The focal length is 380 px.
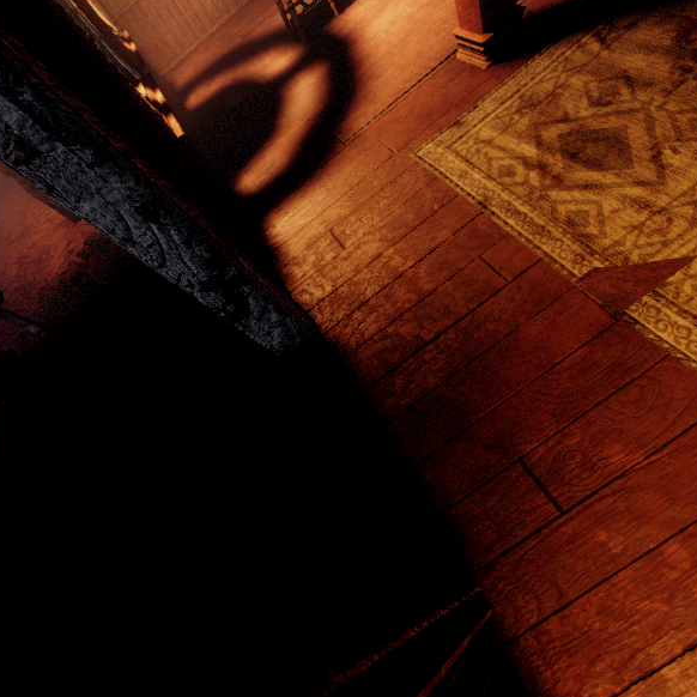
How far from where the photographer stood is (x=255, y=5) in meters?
5.59

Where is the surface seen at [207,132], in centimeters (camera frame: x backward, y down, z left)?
(-443, -253, 164)

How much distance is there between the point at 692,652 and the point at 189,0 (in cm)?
817

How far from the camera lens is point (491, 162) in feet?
7.96

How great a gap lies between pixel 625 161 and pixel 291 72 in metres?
3.65

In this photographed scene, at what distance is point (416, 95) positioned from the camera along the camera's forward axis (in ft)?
10.1

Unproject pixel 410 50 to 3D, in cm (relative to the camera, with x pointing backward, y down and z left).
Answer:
(-339, -268, -56)

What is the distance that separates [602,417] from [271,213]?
277cm

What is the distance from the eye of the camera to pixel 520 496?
1.64m

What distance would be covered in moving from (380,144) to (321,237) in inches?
36.8

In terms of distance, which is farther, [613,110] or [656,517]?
[613,110]

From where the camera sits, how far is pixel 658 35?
228 centimetres

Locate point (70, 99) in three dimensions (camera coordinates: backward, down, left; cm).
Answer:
(-116, -76, 85)

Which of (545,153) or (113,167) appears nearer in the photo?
(113,167)

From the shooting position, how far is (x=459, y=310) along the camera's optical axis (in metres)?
2.12

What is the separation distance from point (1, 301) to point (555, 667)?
7165 millimetres

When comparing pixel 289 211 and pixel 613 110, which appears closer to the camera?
pixel 613 110

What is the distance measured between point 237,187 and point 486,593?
3652 mm

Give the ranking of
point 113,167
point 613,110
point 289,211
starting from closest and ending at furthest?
point 113,167 → point 613,110 → point 289,211

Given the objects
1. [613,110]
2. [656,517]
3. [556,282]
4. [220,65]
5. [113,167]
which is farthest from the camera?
[220,65]

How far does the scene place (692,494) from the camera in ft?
4.64

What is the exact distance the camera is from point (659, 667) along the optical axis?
1279 mm

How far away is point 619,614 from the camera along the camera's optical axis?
1.37m
